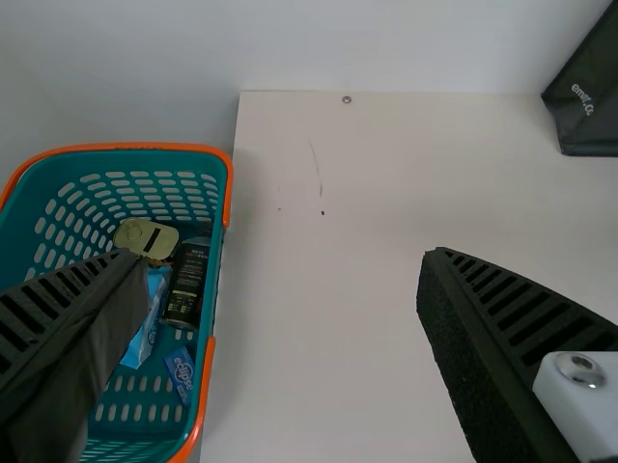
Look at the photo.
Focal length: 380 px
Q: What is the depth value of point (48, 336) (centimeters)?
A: 7.6 cm
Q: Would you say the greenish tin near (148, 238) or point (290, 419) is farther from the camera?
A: The greenish tin near (148, 238)
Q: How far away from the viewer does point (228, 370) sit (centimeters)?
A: 41.1 cm
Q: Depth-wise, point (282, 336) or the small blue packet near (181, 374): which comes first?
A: Point (282, 336)
